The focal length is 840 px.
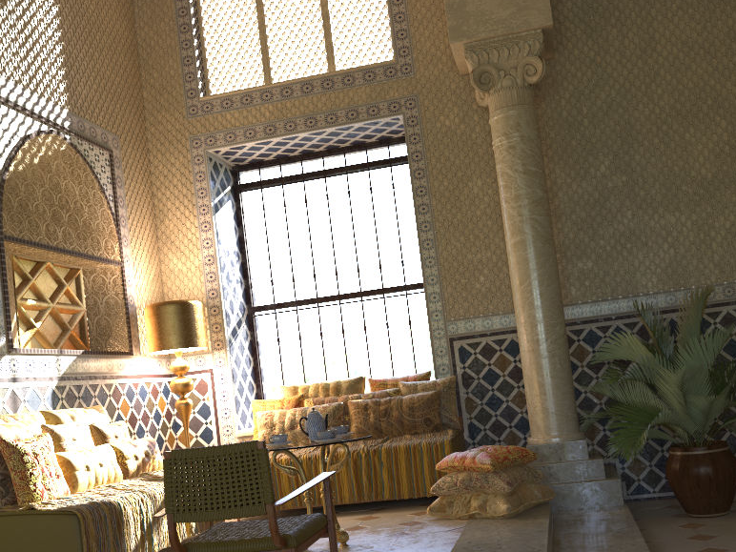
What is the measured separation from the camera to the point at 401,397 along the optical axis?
10.4 meters

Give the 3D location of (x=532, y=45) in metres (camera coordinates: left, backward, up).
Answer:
(-1.93, -10.04, 2.69)

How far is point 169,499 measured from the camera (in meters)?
4.76

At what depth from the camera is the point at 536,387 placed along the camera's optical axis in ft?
32.0

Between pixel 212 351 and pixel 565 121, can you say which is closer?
pixel 565 121

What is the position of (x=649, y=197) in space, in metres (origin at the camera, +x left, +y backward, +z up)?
(-3.53, -10.58, 0.98)

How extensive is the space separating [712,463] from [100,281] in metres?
7.43

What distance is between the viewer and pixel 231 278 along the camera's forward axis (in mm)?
12156

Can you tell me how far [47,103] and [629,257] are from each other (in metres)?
7.16

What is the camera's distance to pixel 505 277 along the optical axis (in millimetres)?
10864

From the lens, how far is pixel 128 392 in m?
10.5

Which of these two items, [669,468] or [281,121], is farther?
[281,121]

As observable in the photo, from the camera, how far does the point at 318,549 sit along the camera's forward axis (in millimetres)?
7630

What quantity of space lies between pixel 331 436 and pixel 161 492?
1900 millimetres

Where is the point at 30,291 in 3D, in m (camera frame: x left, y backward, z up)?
(3.72, -9.42, -0.17)

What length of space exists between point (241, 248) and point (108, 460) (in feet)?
16.3

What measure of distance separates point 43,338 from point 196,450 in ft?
17.6

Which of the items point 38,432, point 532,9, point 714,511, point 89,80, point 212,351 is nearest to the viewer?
point 38,432

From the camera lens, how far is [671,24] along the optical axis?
1074 centimetres

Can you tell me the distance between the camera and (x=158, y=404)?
11.2 meters

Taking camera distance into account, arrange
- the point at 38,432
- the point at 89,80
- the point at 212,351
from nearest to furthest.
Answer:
the point at 38,432 < the point at 89,80 < the point at 212,351

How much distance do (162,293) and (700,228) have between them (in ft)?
23.6
